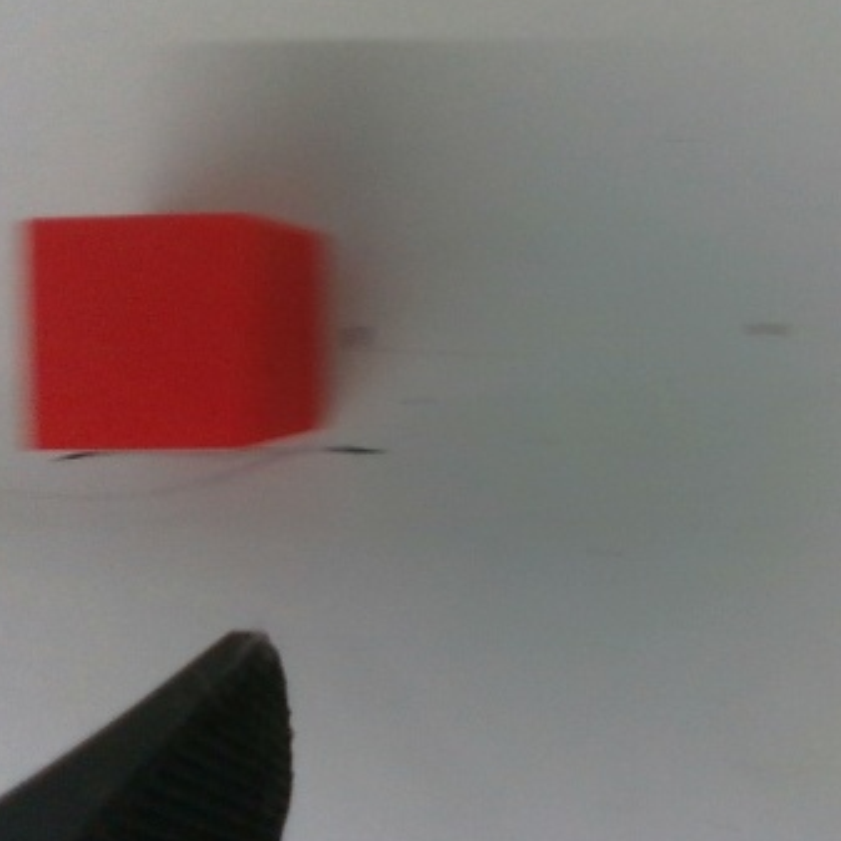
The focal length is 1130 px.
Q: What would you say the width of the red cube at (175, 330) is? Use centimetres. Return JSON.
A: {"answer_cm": 4.8}
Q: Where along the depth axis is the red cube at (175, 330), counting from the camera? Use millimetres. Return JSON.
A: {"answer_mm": 234}
